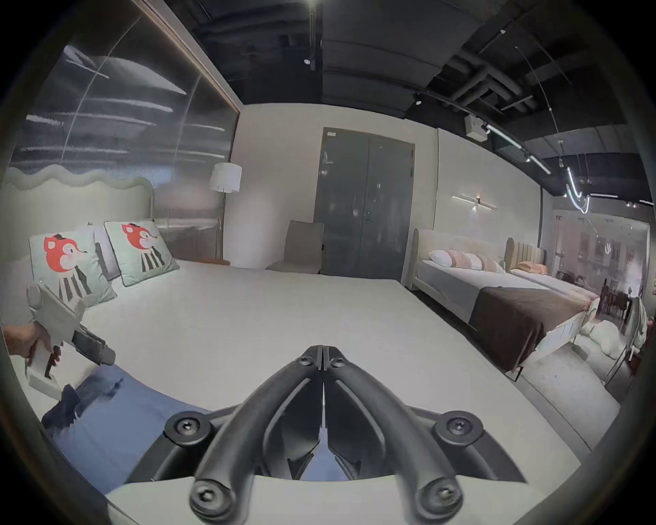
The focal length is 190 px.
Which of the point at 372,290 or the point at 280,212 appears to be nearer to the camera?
the point at 372,290

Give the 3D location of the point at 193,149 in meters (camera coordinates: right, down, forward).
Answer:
(-1.505, -1.276, 1.591)

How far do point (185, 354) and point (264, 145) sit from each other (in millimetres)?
2921

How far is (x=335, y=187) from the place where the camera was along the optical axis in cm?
262.5

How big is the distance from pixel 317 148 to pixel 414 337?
2.75 meters

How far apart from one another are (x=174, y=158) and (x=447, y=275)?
3148 mm

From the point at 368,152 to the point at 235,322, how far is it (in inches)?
112.04

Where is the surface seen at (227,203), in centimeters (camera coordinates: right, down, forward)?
(-148.1, -88.2, 254.0)

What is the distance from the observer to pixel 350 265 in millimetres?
2870

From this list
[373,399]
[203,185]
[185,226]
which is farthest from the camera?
[203,185]

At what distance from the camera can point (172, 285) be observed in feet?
2.42

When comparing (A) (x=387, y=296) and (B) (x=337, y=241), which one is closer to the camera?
(A) (x=387, y=296)

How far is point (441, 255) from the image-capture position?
237.6 cm

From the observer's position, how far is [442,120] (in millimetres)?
2427

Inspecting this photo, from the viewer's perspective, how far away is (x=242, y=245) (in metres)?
2.67

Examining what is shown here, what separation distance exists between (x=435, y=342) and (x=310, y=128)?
300.2 cm

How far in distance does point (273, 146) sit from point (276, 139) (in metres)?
0.12

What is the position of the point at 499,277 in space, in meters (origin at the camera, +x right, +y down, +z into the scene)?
(2.222, 0.178, 1.866)

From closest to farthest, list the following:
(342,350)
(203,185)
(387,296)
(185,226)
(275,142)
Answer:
(342,350), (387,296), (185,226), (203,185), (275,142)

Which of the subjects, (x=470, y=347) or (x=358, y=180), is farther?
(x=358, y=180)

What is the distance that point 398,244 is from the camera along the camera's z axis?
111.88 inches

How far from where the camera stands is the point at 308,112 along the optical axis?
7.752 ft

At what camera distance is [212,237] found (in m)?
2.35
